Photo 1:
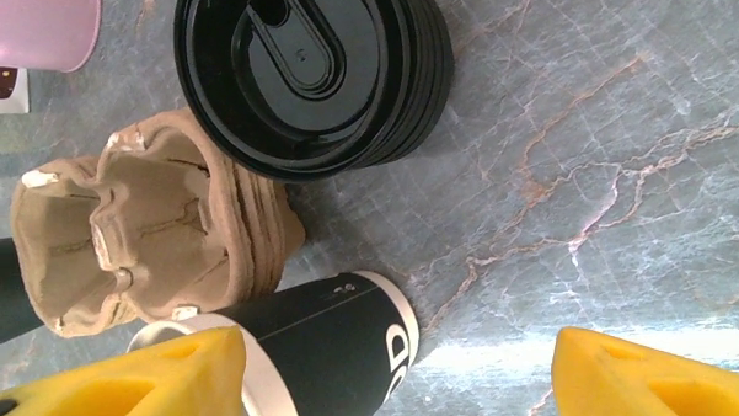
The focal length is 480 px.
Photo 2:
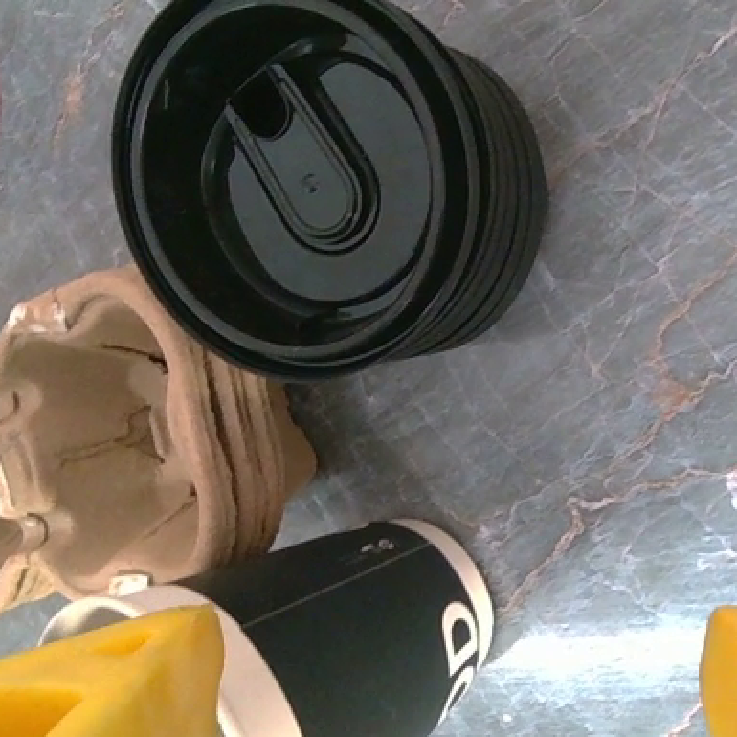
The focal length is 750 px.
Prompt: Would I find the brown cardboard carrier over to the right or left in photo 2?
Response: left

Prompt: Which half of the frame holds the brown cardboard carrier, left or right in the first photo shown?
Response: left

